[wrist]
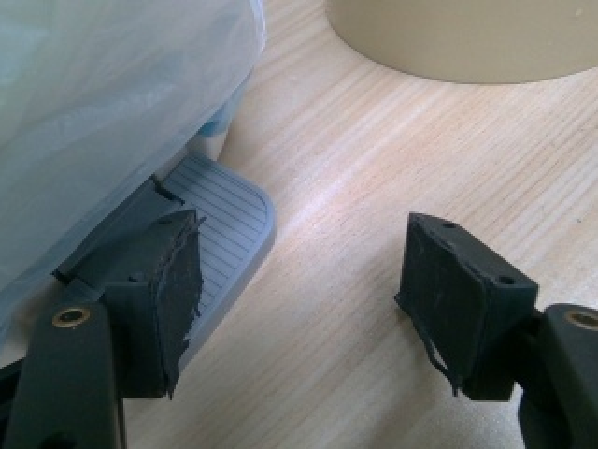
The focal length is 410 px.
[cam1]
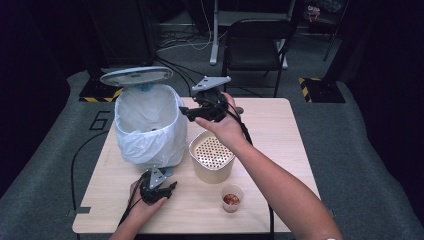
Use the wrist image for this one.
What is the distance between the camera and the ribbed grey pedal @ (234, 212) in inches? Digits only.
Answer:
4.6
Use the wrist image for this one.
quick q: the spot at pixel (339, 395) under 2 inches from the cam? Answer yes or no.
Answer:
No
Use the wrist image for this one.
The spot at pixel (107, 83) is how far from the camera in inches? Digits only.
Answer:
2.4
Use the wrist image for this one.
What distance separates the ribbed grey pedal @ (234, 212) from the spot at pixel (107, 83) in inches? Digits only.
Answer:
2.3
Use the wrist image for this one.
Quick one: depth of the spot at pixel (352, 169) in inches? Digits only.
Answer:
5.4
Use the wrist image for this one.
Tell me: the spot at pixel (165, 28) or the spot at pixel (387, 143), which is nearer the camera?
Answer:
spot at pixel (165, 28)
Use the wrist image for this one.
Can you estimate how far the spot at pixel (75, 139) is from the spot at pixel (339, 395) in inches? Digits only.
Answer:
3.2
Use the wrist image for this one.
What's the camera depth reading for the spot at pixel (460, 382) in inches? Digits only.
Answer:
2.9
